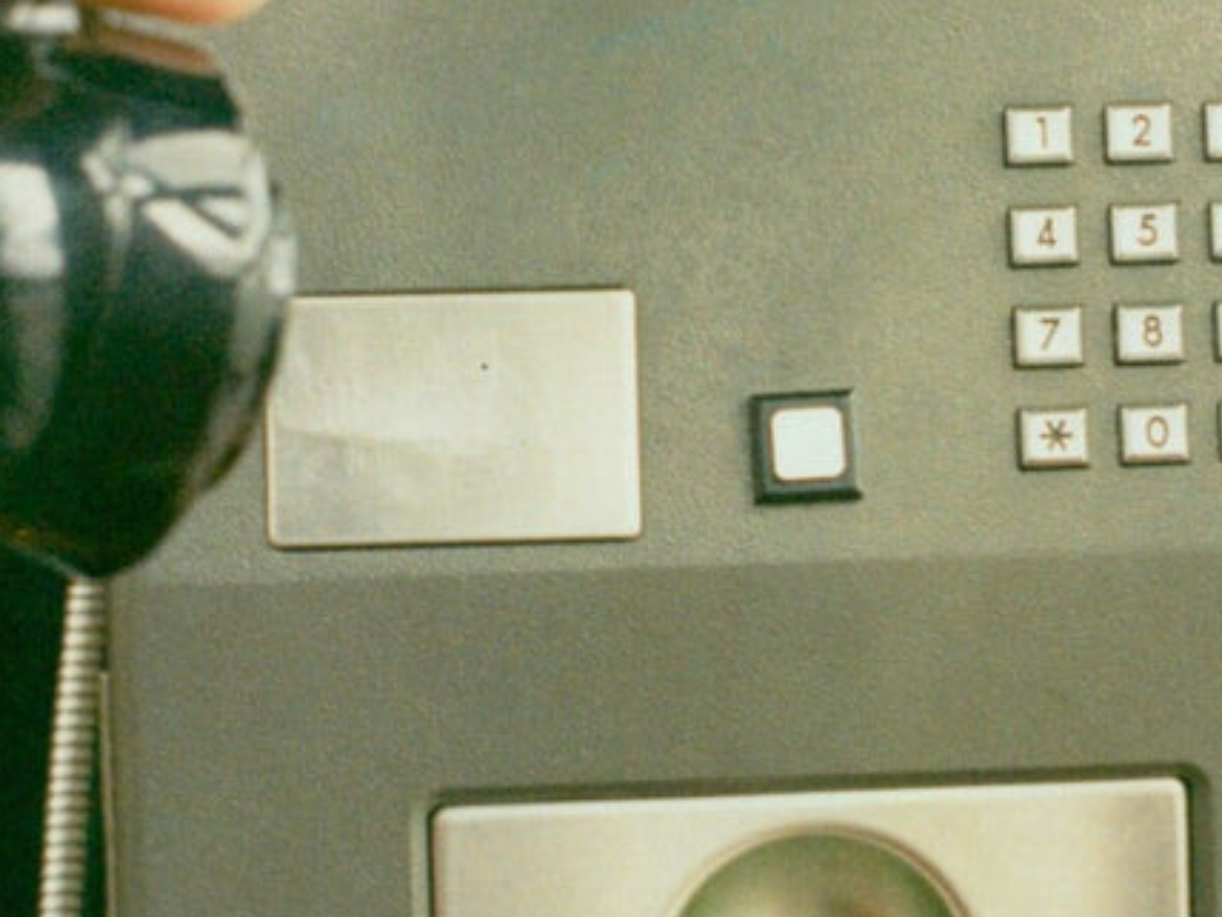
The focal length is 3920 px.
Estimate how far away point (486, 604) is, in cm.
73.2
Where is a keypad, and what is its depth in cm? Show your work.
Pixel: (1146, 281)
Endpoints: (1137, 87), (1157, 467)
Apparent size = √((1157 − 1137)² + (467 − 87)²) = 381 px
True size ≈ 7.2 cm
Distance from the camera = focal length × true size / apparent size = 3920 × 7.2 / 381 = 74.1 cm
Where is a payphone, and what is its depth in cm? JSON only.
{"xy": [832, 435], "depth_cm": 73.7}
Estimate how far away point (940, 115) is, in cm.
74.4
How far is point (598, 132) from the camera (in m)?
0.74
